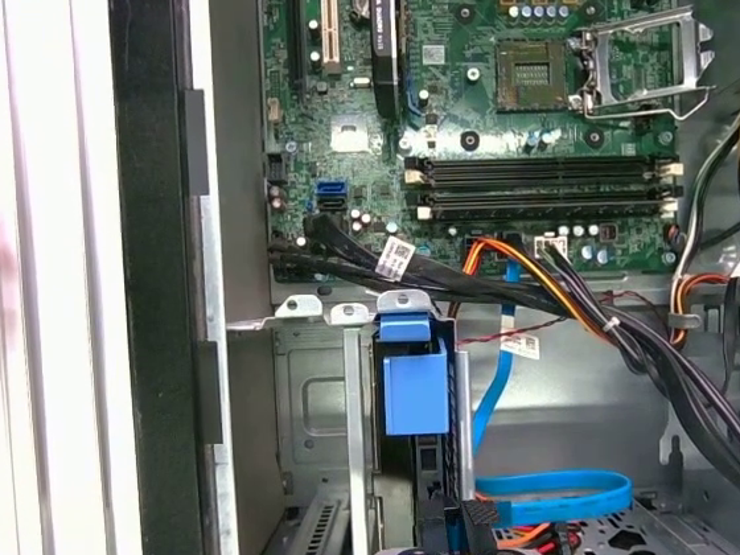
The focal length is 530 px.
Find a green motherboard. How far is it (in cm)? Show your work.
Location: (480, 119)
Edges: (266, 136), (674, 136)
Size in the image = 674 − 266 = 408 px
True size ≈ 24.3 cm
Distance from the camera = focal length × true size ÷ size in the image = 530 × 24.3 ÷ 408 = 31.6 cm
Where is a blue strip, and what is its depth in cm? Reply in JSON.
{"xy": [485, 408], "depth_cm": 26.5}
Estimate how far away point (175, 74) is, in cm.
15.2
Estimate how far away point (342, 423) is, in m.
0.33
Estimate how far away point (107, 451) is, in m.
0.33
